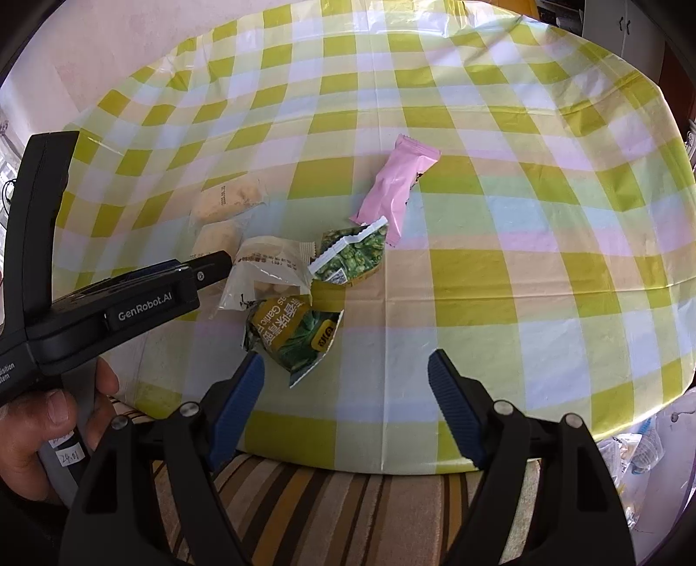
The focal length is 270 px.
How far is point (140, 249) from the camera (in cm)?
23.4
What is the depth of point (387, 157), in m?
0.23
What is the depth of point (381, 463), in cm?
12.4
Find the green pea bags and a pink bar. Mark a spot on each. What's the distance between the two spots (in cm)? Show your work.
Green pea bags: pixel (291, 330), depth ≈ 15.0 cm
Pink bar: pixel (396, 191), depth ≈ 17.9 cm
Offset across the image ≈ 11.3 cm
Depth offset = 17.9 - 15.0 = 2.9 cm
Distance = sqrt(offset across the image^2 + depth offset^2) = sqrt(11.3^2 + 2.9^2) = 11.7 cm
